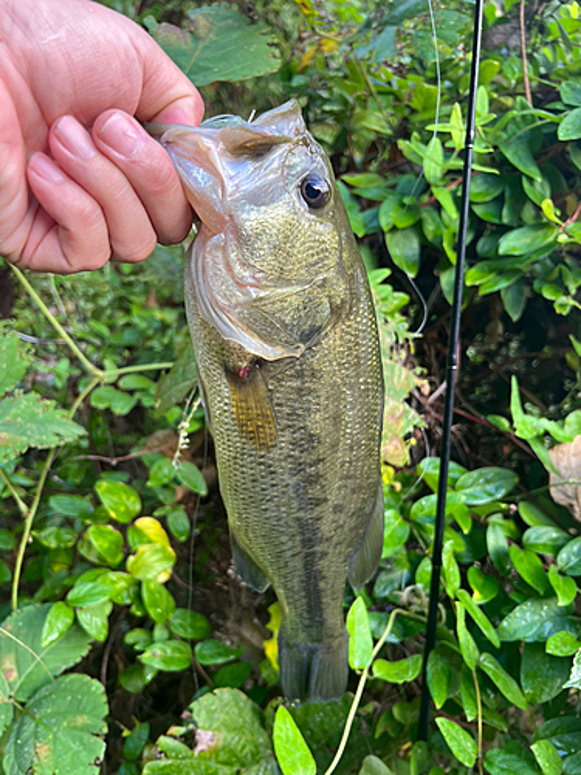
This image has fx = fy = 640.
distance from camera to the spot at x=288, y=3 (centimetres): 48
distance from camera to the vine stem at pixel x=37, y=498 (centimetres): 39
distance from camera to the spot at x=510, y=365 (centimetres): 51
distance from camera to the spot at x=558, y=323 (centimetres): 49
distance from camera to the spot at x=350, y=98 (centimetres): 47
